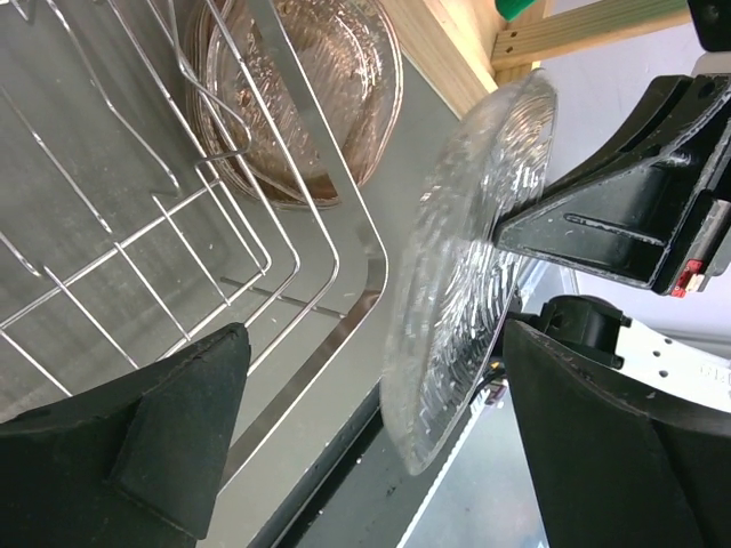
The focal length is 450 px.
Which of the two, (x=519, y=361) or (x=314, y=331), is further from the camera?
(x=314, y=331)

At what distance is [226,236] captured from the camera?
0.294 metres

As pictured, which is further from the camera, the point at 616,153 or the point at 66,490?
the point at 616,153

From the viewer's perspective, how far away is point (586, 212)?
0.215 metres

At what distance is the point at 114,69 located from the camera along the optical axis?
9.40 inches

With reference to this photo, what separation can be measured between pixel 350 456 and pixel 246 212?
0.238 m

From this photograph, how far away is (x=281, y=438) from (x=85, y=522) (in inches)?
11.08

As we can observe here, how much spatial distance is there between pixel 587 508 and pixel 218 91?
24.9 cm

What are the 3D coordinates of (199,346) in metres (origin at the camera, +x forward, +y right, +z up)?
(0.118, -0.046, -0.019)

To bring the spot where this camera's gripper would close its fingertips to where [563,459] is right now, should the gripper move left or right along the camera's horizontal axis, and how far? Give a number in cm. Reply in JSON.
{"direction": "right", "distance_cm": 4.3}

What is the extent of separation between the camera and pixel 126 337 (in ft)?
0.822

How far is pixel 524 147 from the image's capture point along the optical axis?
0.623 ft

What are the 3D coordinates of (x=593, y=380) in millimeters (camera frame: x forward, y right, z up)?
(92, 46, -22)

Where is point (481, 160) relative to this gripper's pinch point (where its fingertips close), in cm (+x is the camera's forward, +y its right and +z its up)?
(0.9, 3.8, 6.0)

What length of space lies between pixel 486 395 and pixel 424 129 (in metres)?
0.338

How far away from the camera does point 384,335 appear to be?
420 mm

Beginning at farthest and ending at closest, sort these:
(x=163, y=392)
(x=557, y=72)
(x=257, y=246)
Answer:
1. (x=557, y=72)
2. (x=257, y=246)
3. (x=163, y=392)

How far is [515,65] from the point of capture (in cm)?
52.4

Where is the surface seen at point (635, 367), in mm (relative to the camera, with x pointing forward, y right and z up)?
(419, 251, -88)

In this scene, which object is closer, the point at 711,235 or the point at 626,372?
the point at 711,235

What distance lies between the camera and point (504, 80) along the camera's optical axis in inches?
20.89

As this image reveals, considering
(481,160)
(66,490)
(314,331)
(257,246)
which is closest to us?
(66,490)

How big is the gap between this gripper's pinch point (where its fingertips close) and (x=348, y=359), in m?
0.244

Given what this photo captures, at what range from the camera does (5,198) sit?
208 mm

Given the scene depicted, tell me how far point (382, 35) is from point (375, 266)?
17.5 cm

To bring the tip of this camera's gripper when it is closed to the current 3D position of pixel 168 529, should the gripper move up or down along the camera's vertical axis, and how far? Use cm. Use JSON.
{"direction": "down", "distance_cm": 3.4}

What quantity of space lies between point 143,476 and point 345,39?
11.59 inches
